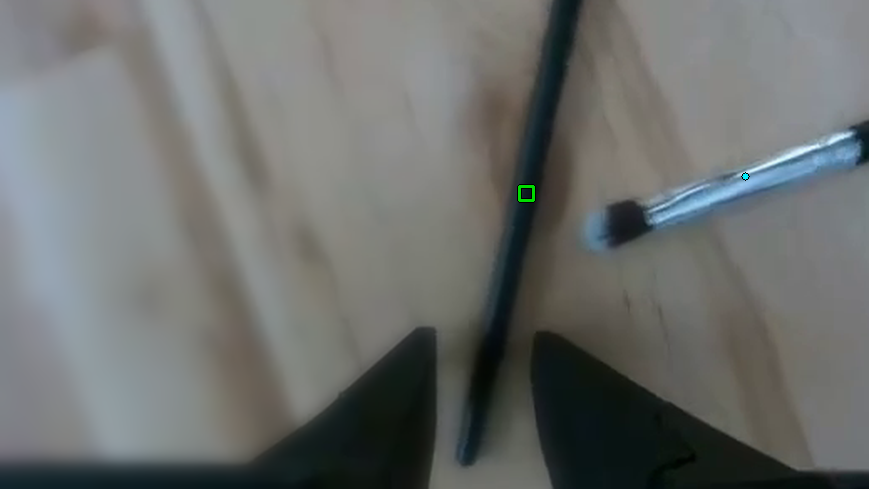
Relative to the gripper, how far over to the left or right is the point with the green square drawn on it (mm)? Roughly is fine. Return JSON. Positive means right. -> {"right_mm": 6}
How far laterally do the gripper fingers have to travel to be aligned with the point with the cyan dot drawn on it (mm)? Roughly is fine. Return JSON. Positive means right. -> {"right_mm": 49}
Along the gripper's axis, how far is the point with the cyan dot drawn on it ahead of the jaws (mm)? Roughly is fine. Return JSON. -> {"value_mm": 9}
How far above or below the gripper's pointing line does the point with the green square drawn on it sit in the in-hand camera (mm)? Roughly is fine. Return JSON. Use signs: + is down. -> {"down_mm": -32}
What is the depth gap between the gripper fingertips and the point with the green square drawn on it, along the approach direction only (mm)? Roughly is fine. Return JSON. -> {"value_mm": 11}
